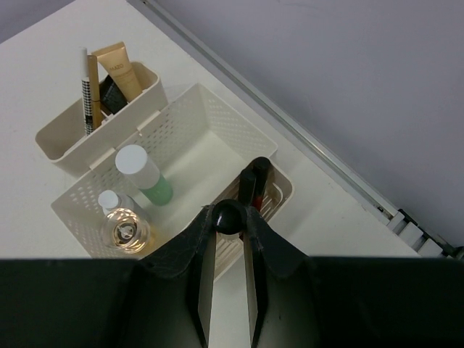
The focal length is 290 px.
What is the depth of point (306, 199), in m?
0.369
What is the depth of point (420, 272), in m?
0.032
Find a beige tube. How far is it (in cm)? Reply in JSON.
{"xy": [112, 57], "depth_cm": 25.4}
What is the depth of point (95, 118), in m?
0.269
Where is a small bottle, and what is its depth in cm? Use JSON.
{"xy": [134, 163], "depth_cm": 26.0}
